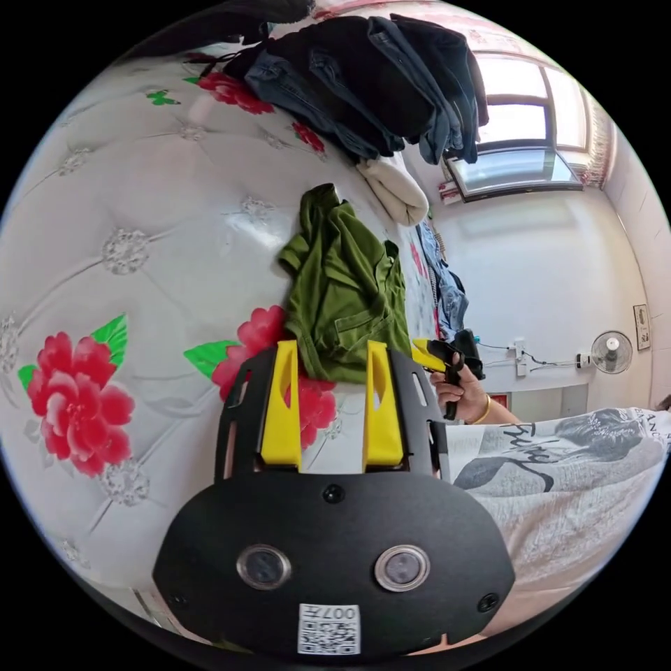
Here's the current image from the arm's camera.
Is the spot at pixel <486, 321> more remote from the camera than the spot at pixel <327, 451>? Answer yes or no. yes
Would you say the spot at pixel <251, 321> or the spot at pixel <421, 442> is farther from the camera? That would be the spot at pixel <251, 321>.
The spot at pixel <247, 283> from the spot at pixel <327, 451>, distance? Roughly 21.1 cm.
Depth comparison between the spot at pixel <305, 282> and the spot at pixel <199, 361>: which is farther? The spot at pixel <305, 282> lies farther out.
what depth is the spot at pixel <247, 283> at I'd say 17.0 cm.
